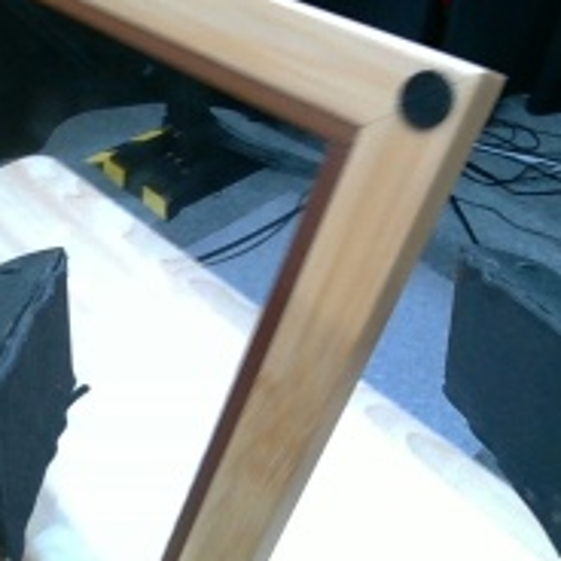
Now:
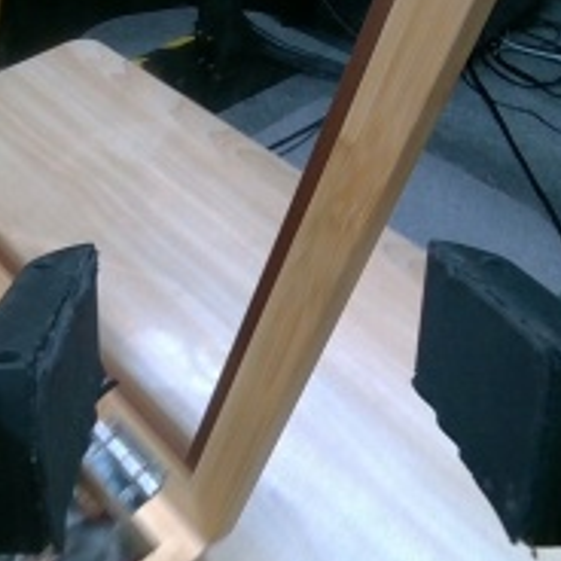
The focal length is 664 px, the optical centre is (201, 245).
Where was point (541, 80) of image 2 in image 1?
[500, 178]
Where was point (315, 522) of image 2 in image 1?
out of view
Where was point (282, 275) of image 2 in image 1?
[200, 511]
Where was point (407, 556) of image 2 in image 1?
out of view
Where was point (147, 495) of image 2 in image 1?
out of view
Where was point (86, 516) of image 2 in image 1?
out of view
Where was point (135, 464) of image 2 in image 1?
out of view
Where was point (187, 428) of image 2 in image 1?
out of view
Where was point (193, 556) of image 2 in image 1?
out of view
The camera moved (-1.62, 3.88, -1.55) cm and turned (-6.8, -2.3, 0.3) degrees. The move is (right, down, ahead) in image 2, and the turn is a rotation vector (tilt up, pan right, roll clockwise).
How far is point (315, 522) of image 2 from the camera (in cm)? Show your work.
Same point in image 1: out of view, so can't triangulate
Depth by eye ≈ 30.7 cm
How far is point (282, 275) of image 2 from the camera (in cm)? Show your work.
Same point in image 1: (200, 511)
Lens distortion: small
With the camera's turn undone = (200, 511) rotated by (6.8, 2.3, -0.3) degrees = (227, 423)
Shift in y = 423 - 275 = 148 px
Pixels from centre = 423 - 245 = 178 px
Depth = (focal length × move down - pixels from centre × move ahead) / shift = (664 × 3.88 - 178 × (-1.55)) / 148 = (2576.32 - (-275.9)) / 148 = 2852.22 / 148 = 19.3 cm
